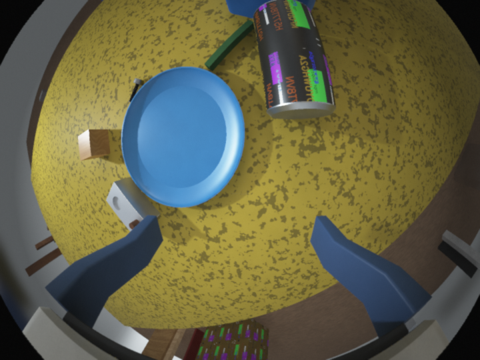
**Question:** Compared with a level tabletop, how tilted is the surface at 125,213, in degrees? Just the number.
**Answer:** 0

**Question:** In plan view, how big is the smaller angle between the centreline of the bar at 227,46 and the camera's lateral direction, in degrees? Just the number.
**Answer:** 51

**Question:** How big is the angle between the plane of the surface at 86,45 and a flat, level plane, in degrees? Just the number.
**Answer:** 0

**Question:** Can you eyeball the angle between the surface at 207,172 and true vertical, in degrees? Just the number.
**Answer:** 89

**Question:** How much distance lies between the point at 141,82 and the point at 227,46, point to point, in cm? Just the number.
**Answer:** 12.7

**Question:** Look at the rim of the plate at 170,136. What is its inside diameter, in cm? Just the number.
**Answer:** 17.2

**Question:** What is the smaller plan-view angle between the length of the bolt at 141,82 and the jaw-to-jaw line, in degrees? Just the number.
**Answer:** 64

